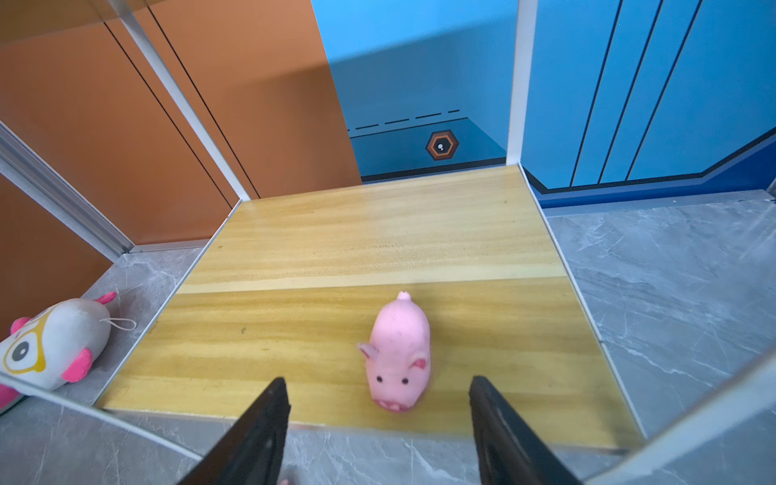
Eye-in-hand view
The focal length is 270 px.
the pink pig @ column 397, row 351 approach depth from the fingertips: 1 in.
